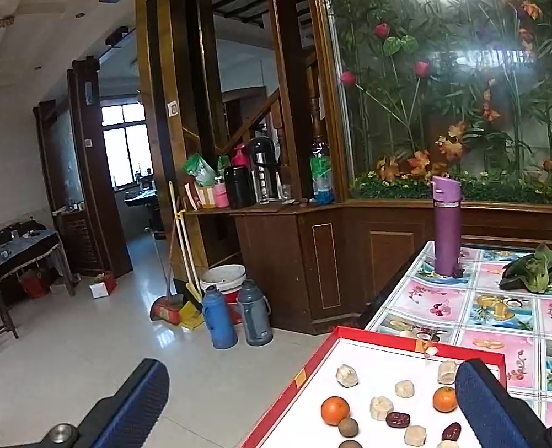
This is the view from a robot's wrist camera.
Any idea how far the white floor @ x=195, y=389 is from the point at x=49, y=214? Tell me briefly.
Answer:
Looks like 3.97 m.
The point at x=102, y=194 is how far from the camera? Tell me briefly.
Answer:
Somewhere near 3.28 m.
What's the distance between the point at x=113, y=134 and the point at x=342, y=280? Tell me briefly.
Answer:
Just about 4.73 m.
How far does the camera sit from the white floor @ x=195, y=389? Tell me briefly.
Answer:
The camera is 1.48 m from the white floor @ x=195, y=389.
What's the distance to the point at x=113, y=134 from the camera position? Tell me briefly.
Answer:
It's 4.95 m away.
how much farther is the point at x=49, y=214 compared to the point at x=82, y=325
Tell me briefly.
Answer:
I'd say 1.73 m.
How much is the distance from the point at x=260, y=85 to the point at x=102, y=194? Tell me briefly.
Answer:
Roughly 3.26 m in a straight line.
